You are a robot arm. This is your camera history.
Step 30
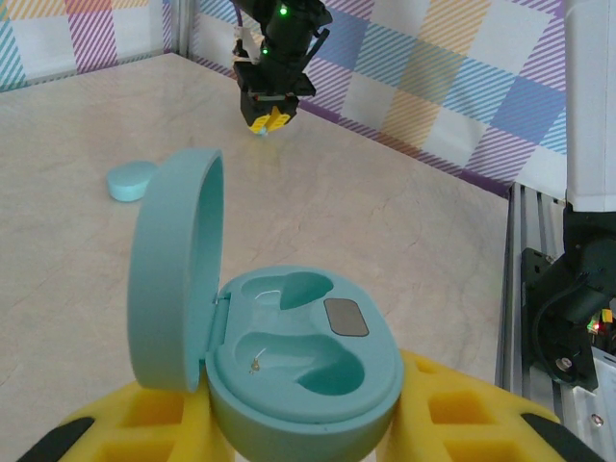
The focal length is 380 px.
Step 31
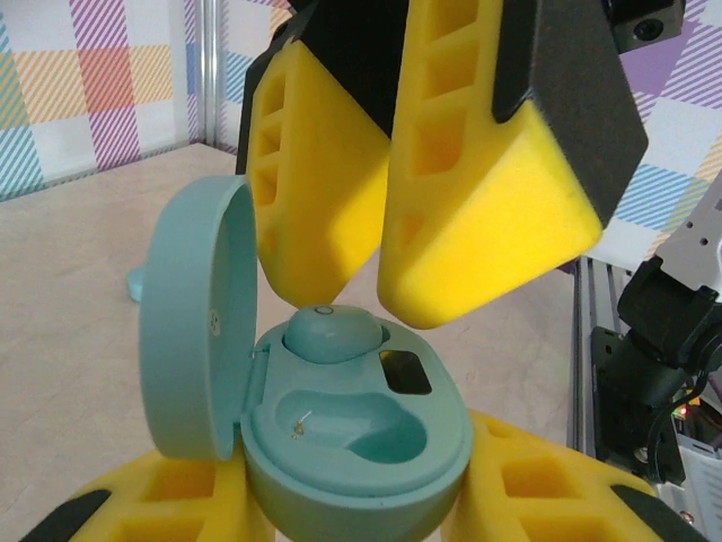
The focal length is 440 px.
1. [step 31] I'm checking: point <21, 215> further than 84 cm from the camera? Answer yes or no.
no
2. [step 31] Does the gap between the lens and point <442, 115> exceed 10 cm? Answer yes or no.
no
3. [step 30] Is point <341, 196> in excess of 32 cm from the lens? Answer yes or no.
yes
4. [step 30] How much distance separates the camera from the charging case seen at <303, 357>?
About 8 cm from the camera.
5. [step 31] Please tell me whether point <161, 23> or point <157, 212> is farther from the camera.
Point <161, 23> is farther.
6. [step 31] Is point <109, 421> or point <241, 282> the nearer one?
point <241, 282>
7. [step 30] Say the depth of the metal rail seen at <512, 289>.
Close to 45 cm.
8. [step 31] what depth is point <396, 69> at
Approximately 13 cm.
